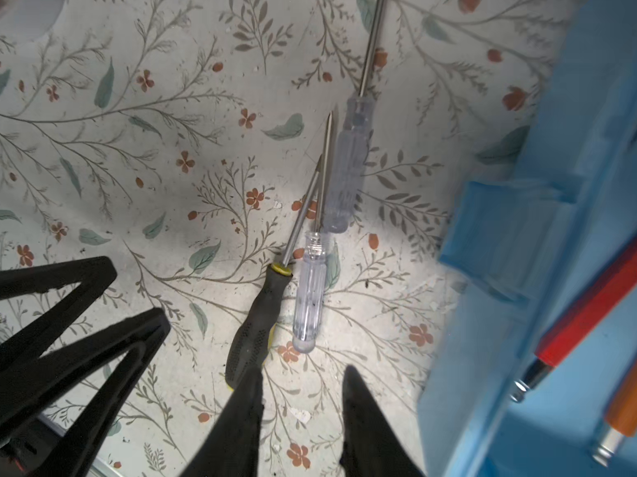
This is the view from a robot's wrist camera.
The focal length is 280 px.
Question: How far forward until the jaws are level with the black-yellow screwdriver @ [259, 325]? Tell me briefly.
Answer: 6.9 cm from the fingertips.

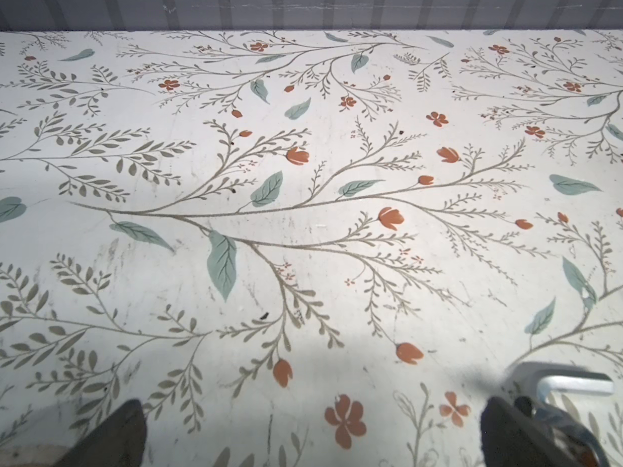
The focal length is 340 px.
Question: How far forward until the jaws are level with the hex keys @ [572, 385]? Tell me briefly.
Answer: 3.6 cm from the fingertips.

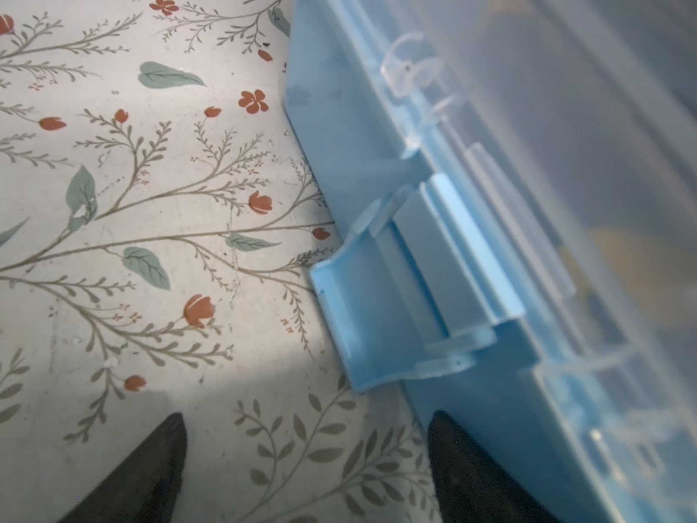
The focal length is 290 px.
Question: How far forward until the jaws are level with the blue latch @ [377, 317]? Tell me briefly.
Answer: 2.0 cm from the fingertips.

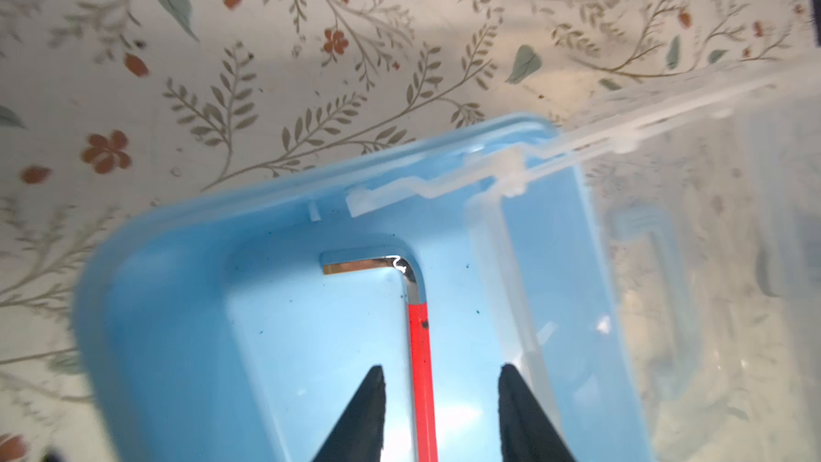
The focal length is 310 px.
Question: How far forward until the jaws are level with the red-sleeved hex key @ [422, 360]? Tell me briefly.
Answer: 5.1 cm from the fingertips.

